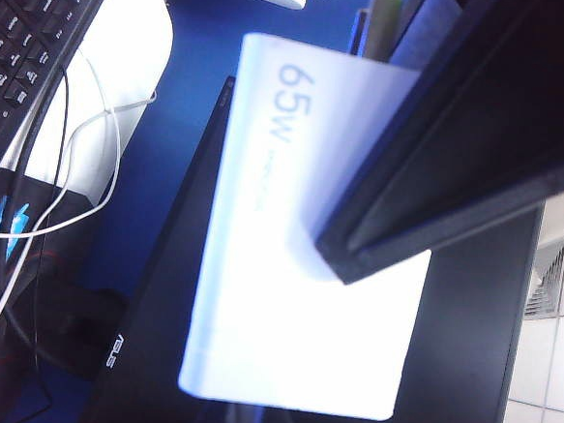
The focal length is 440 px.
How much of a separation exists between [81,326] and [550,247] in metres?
3.217

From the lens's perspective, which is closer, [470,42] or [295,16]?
[470,42]

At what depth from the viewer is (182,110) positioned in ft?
2.217

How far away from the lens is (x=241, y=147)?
0.287ft

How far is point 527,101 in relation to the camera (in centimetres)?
8.1

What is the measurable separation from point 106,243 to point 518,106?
61.5cm

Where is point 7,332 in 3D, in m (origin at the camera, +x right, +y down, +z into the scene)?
(-0.293, 0.129, 0.477)

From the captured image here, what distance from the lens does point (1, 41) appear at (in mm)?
328

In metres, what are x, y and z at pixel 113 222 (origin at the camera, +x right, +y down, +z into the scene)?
(-0.238, 0.015, 0.630)

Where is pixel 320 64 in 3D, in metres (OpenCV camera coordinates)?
(0.008, -0.029, 0.086)

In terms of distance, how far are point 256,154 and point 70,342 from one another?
20.39 inches

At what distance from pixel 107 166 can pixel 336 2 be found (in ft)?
1.483

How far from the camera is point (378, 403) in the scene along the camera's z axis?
0.099 m

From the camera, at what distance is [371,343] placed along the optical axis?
3.81 inches

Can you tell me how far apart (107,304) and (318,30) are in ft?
1.704

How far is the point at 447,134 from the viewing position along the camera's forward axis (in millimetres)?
83

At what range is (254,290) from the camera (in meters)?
0.091

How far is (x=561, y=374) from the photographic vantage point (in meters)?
2.452

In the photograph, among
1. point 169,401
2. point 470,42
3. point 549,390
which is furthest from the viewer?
point 549,390

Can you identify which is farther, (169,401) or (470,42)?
(169,401)

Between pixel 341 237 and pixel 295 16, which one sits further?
pixel 295 16

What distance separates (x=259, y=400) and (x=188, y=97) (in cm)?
64.5

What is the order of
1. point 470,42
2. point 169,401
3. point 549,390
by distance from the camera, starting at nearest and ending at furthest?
1. point 470,42
2. point 169,401
3. point 549,390
